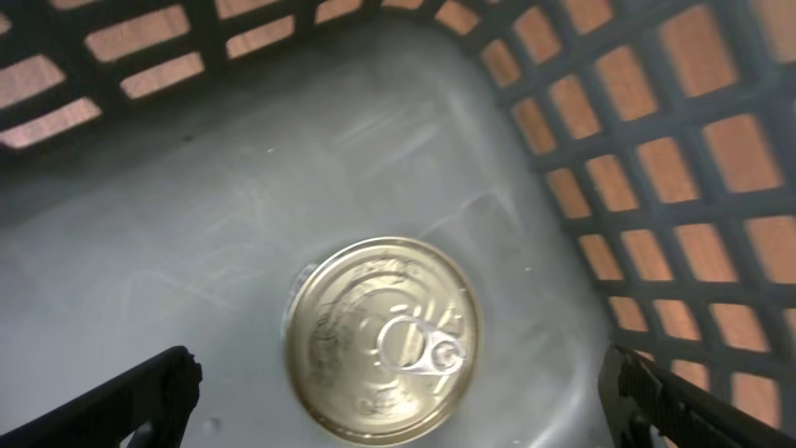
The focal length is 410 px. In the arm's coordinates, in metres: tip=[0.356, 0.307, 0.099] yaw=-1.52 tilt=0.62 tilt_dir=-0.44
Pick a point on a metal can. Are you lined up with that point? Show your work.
Metal can: pixel (382, 331)
Where the gripper would land if lowered straight down: (335, 318)
Error right in the image ~ 0.021 m
Error up in the image ~ -0.007 m
Image right, in the arm's axes = (cos(yaw), sin(yaw)) = (cos(-1.52), sin(-1.52)) = (0.051, -0.999)
Image up, in the arm's axes = (-sin(yaw), cos(yaw)) = (0.999, 0.051)
Move = error right * image right + error up * image up = 0.021 * (0.051, -0.999) + (-0.007) * (0.999, 0.051) = (-0.006, -0.021) m
New position = tip + move = (0.356, 0.307) + (-0.006, -0.021) = (0.350, 0.286) m
Distance to move = sqrt((-0.006)**2 + (-0.021)**2) = 0.022 m
Lined up (within 0.02 m)? 0.022 >= 0.02, so no
